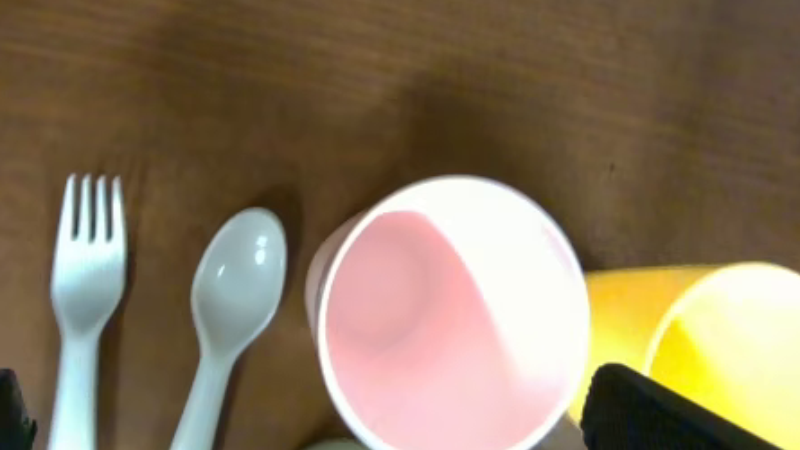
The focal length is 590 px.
Prompt: Could a small leftward step, from the camera's view, help line the gripper up with the white fork seen at (88,269)?
Response: yes

Prompt: Which side of the pale utensil seen at (236,288) needs a block so the white fork seen at (88,269) can't slide sideways into it, left or right, from the camera's view?
Response: left

Prompt: If a text caption were centered exactly between the pale utensil seen at (236,288) and the yellow cup seen at (732,332), on which side of the caption would the yellow cup seen at (732,332) be: right or left?
Response: right

Prompt: Is the yellow cup seen at (732,332) closer to the image's left edge than to its right edge?
Response: no

